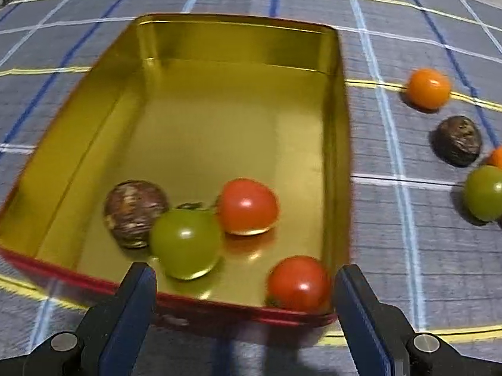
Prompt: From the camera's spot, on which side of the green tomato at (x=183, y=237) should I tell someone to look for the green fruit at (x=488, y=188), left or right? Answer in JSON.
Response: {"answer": "right"}

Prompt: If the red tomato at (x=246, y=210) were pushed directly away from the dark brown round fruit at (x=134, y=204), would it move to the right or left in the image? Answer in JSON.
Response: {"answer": "right"}

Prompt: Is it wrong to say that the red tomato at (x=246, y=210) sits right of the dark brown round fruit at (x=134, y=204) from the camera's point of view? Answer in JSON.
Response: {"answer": "no"}

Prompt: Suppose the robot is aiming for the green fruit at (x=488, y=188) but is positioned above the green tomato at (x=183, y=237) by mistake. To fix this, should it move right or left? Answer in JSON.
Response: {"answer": "right"}

